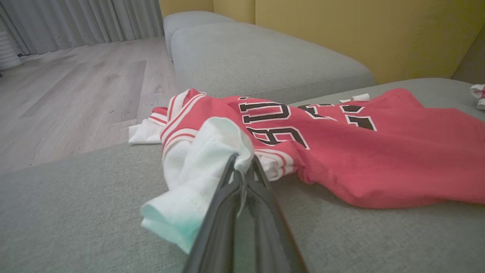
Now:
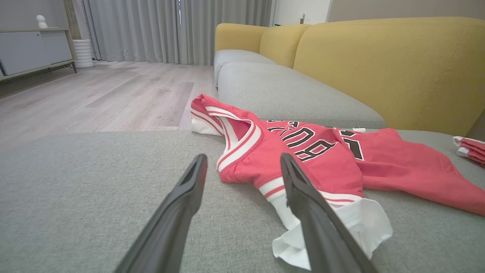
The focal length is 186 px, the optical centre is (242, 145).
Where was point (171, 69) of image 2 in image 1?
[116, 49]
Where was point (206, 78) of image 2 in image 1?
[159, 52]
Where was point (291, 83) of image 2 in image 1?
[257, 44]
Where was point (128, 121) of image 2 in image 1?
[75, 125]
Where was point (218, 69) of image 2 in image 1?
[169, 39]
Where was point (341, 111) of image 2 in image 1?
[323, 70]
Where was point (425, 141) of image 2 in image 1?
[432, 94]
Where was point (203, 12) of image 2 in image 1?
out of view
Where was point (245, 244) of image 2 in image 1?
out of view
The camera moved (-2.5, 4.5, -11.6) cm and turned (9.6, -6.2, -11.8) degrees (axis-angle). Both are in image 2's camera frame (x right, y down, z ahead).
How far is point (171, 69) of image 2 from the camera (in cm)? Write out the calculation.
In image 1: (116, 49)
Lens distortion: small
Corrected for the turn = (116, 49) rotated by (-9.6, 6.2, 11.8) degrees = (167, 71)
Parallax in x = 167 − 171 = -4 px, too small to triangulate
Estimated depth ≈ 270.9 cm
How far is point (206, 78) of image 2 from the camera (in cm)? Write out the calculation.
In image 1: (159, 52)
Lens distortion: small
Corrected for the turn = (159, 52) rotated by (-9.6, 6.2, 11.8) degrees = (202, 79)
Parallax in x = 202 − 206 = -4 px, too small to triangulate
Estimated depth ≈ 236.9 cm
